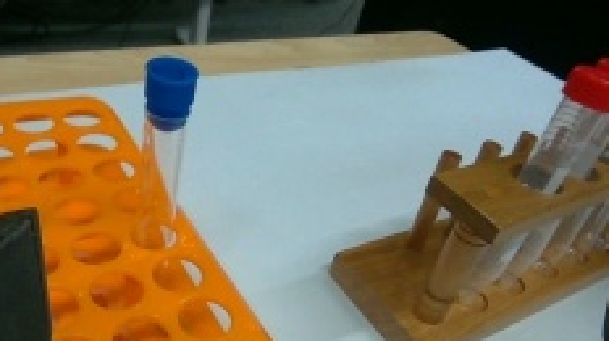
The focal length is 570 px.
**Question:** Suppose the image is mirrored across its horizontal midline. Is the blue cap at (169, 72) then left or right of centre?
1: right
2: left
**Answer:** 2

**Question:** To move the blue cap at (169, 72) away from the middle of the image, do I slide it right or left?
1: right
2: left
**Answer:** 2

